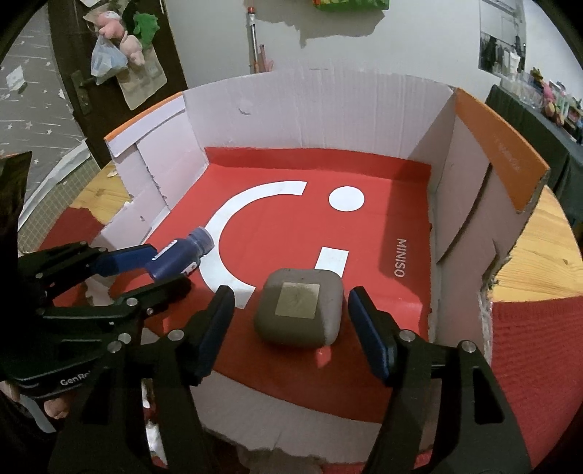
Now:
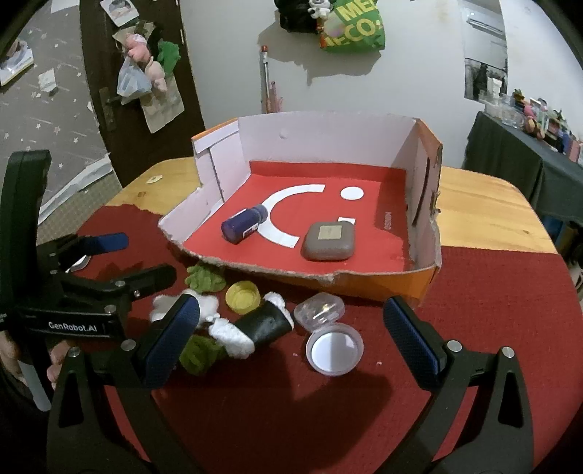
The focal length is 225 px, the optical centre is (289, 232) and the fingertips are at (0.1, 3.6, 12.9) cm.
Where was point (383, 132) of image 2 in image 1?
[398, 105]
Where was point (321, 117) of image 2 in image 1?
[302, 79]
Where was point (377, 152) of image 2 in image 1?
[388, 134]
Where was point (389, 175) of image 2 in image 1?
[405, 171]
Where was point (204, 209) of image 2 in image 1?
[140, 226]
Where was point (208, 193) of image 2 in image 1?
[143, 205]
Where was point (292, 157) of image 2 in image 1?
[262, 141]
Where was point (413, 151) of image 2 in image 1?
[445, 137]
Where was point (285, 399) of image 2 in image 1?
out of view
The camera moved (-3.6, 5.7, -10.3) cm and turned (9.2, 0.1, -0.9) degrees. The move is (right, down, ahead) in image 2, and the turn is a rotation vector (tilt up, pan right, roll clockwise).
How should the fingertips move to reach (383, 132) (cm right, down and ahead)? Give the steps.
In image 1: (398, 105)
Lens distortion: too large to triangulate
Depth ≈ 26.3 cm
Right of the camera ≈ 12.8 cm
Down from the camera ≈ -13.4 cm
Offset = (right, down, depth) − fingertips = (12.8, -13.4, 26.3) − (0.1, 3.6, 12.9) = (12.7, -17.0, 13.4) cm
Between the fingers? no
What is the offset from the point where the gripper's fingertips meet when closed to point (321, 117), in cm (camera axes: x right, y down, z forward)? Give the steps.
In image 1: (302, 79)
Lens distortion: too large to triangulate
Depth ≈ 28.7 cm
Right of the camera ≈ 4.6 cm
Down from the camera ≈ -16.3 cm
Offset = (right, down, depth) − fingertips = (4.6, -16.3, 28.7) − (0.1, 3.6, 12.9) = (4.5, -19.9, 15.8) cm
Between the fingers? no
